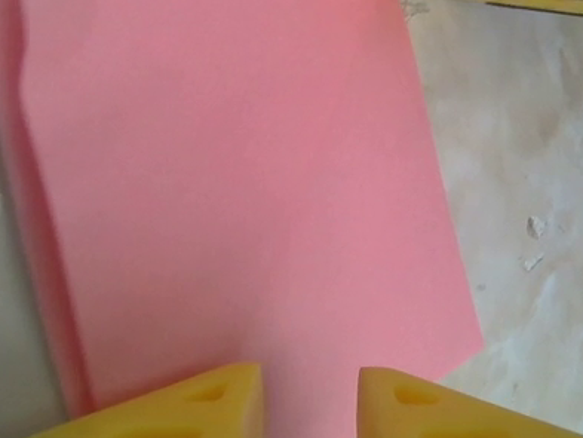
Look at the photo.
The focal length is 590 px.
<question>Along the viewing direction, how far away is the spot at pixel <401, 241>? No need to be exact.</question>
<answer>Approx. 5 inches</answer>
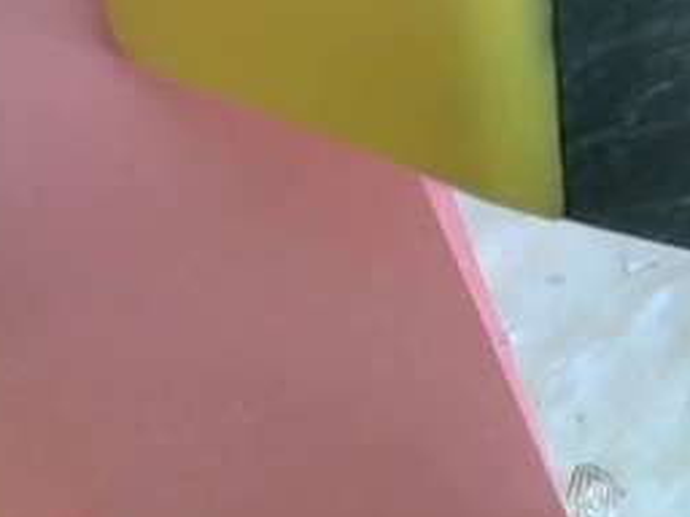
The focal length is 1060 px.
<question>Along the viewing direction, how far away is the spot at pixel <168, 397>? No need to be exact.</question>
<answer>Approx. 4 inches</answer>
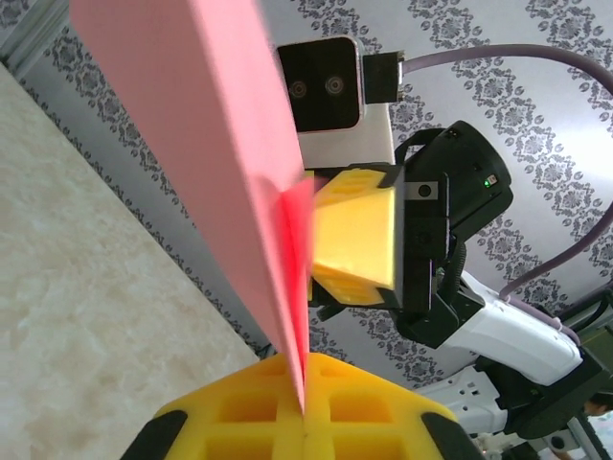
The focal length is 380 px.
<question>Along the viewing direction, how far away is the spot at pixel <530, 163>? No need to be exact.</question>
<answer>Approx. 26 inches</answer>
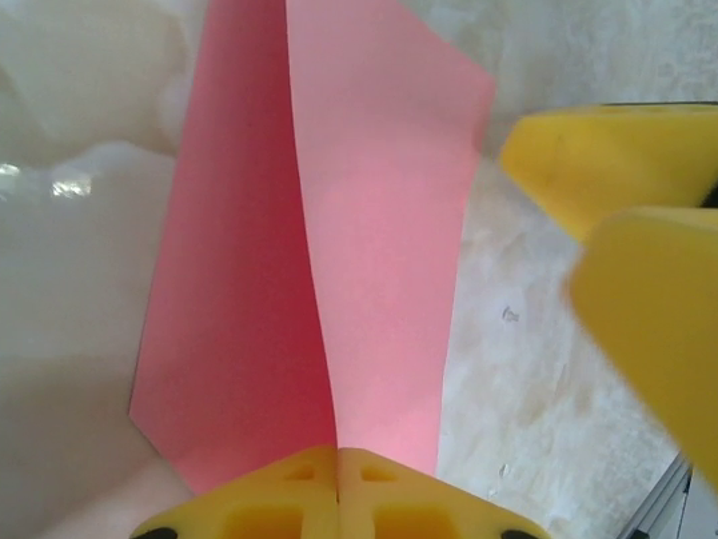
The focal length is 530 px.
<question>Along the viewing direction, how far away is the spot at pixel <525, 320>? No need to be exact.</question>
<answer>Approx. 8 inches</answer>
